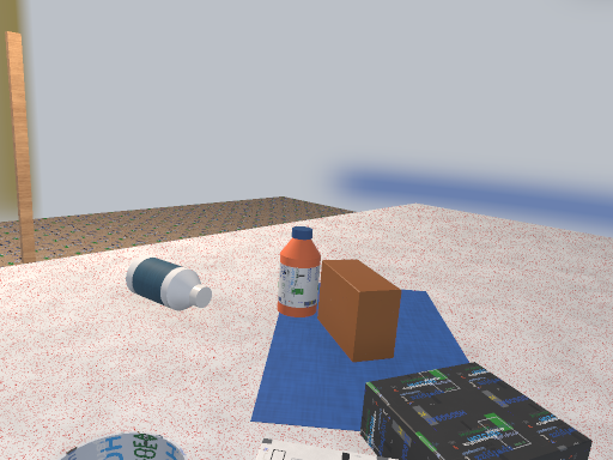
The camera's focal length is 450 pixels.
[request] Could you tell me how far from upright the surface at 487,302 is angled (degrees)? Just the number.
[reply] 90
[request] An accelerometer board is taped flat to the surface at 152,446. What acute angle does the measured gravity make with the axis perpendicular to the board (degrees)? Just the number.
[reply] 84
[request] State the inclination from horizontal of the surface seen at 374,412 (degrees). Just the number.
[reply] 90
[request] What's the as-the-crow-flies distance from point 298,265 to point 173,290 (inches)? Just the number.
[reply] 7
